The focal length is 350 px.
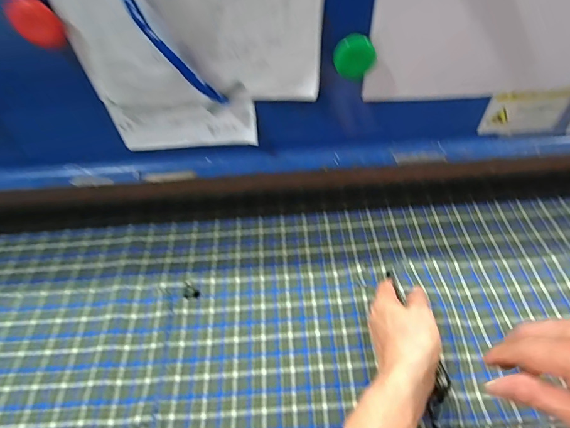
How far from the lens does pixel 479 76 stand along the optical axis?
0.373 m

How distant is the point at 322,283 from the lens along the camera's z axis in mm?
453

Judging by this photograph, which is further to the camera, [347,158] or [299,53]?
[347,158]

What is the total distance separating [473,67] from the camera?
1.197 ft

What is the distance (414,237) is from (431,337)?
0.194m

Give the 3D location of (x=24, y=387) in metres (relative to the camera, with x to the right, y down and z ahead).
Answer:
(-0.292, 0.195, 0.396)

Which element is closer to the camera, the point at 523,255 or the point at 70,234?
the point at 523,255

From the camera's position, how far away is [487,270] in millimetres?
450

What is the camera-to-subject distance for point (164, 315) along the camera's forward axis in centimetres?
43.5

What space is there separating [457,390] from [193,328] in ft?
0.993

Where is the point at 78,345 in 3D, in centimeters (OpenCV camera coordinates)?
(-24.8, 15.9, 42.4)

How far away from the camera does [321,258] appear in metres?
0.475

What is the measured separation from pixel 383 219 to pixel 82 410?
0.435m

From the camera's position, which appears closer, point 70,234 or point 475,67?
point 475,67

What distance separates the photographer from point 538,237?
0.477 m

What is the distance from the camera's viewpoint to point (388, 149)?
0.432 metres

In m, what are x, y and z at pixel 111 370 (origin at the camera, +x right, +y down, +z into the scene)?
(-0.197, 0.178, 0.400)

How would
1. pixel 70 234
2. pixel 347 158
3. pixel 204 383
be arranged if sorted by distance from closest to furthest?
pixel 204 383 → pixel 347 158 → pixel 70 234

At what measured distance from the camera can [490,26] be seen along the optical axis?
33.0 centimetres

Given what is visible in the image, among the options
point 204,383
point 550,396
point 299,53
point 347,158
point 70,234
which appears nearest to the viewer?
point 550,396

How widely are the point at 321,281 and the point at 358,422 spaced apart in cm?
18.8

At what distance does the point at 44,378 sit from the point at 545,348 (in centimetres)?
49.3

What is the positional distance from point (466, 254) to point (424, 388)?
0.733 ft
